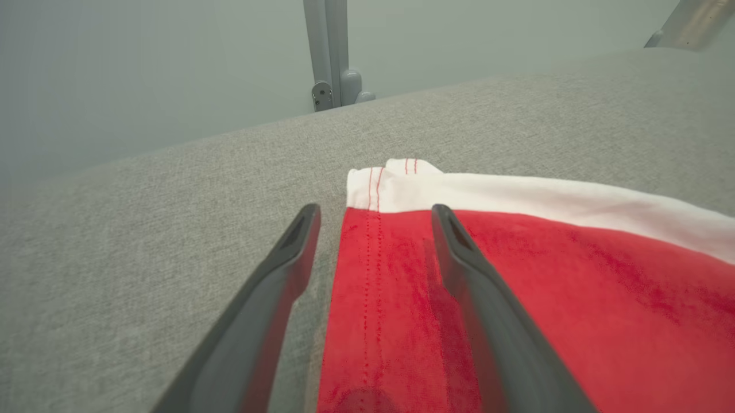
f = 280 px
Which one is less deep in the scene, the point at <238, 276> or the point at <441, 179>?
The point at <238, 276>

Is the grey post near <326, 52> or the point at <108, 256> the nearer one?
The point at <108, 256>

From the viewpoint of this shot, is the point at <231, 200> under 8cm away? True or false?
False

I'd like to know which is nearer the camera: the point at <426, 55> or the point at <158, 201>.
The point at <158, 201>

